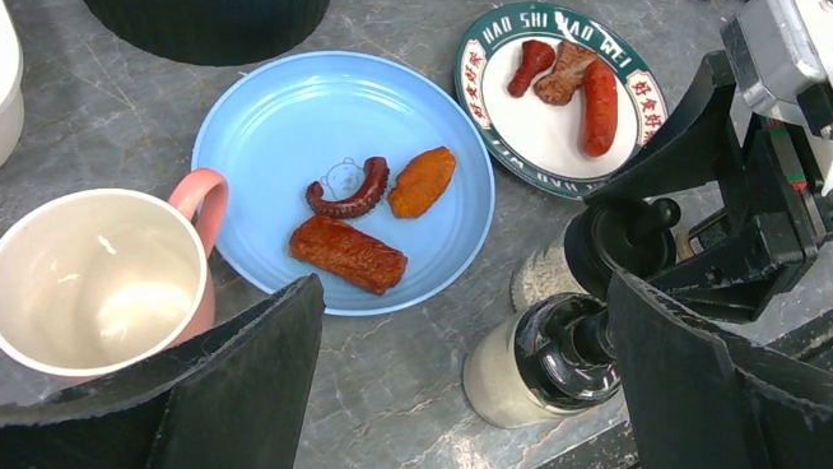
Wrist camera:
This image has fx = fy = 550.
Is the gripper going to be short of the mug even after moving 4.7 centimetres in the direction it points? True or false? True.
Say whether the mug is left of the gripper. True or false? True.
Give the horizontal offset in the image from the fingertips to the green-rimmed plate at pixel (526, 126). 4.7 centimetres to the right.
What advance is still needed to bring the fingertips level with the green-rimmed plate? Approx. 27.1 centimetres.
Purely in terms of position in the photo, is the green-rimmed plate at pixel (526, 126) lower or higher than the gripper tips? Higher.
